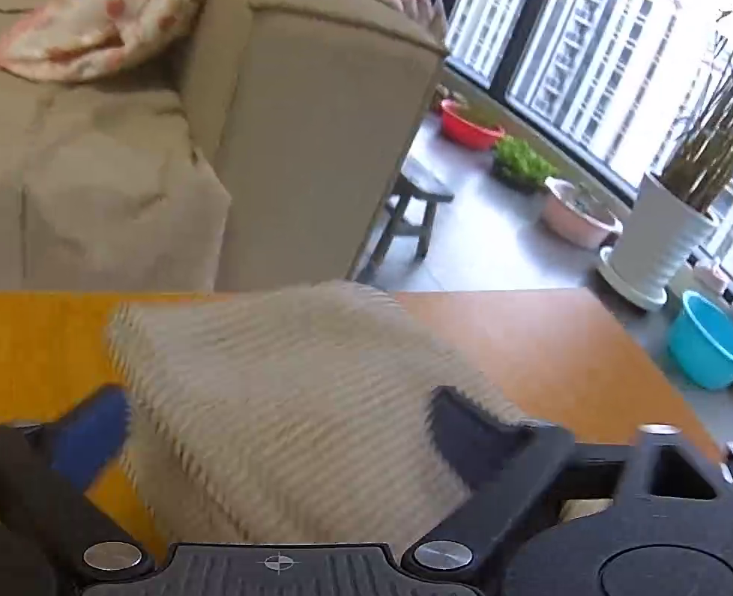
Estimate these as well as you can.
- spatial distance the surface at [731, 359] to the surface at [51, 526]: 6.3 ft
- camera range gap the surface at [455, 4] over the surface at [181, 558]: 9.8 ft
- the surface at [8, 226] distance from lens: 1.5 ft
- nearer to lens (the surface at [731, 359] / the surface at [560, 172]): The surface at [731, 359]
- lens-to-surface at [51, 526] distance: 0.2 ft
